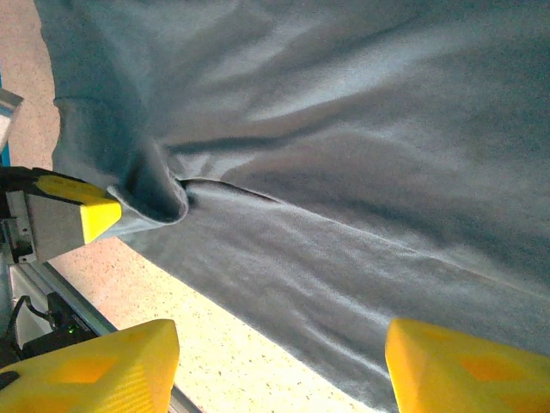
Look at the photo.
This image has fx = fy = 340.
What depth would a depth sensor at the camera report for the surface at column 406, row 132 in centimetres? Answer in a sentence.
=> The depth of the surface at column 406, row 132 is 17.4 cm.
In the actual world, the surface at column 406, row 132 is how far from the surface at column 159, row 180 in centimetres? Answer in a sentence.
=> distance from the surface at column 406, row 132 to the surface at column 159, row 180 is roughly 20.8 cm
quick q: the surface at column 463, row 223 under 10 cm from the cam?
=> no
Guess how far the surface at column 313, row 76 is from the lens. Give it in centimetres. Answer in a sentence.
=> The camera is separated from the surface at column 313, row 76 by 19.9 cm.
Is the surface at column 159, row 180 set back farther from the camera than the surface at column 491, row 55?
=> yes
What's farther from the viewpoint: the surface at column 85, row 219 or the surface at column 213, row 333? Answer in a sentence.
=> Between the surface at column 85, row 219 and the surface at column 213, row 333, the more distant from the lens is the surface at column 213, row 333.
